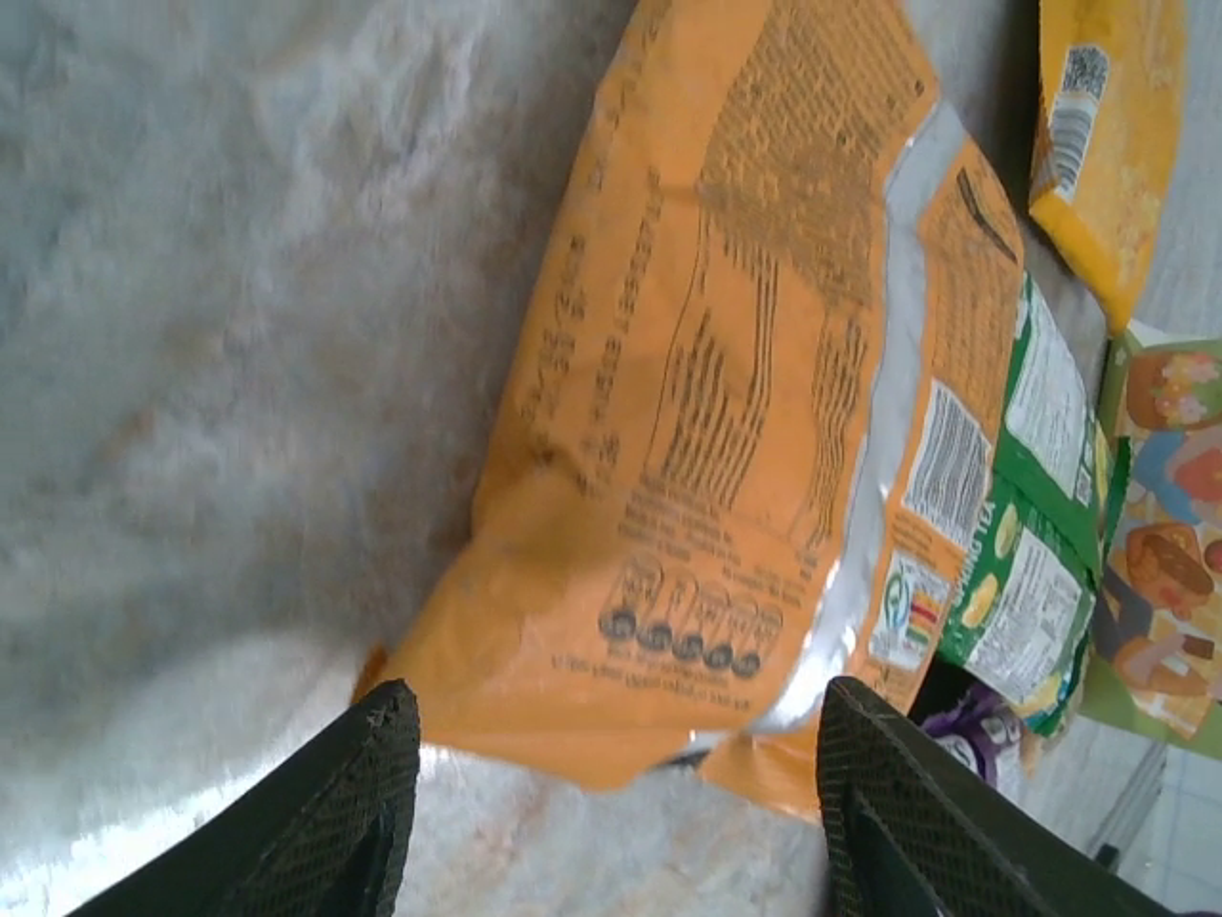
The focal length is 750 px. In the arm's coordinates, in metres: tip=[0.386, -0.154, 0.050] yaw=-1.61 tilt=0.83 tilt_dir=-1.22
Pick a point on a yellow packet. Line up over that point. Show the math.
Yellow packet: pixel (1110, 52)
Spot straight below the gripper: (547, 682)
Gap right in the picture ≈ 0.224 m
Gap up in the picture ≈ 0.129 m
Picture right, in the arm's axes = (cos(yaw), sin(yaw)) = (cos(-1.61), sin(-1.61)) = (-0.039, -0.999)
Picture up, in the arm's axes = (-sin(yaw), cos(yaw)) = (0.999, -0.039)
Move = gap right × picture right + gap up × picture up = 0.224 × (-0.039, -0.999) + 0.129 × (0.999, -0.039) = (0.120, -0.229) m
Goal = tip + move = (0.386, -0.154) + (0.120, -0.229) = (0.506, -0.383) m
Length of the move = √(0.120² + (-0.229)²) = 0.259 m
Lined up already (within 0.02 m)? 0.259 ≥ 0.02, so no
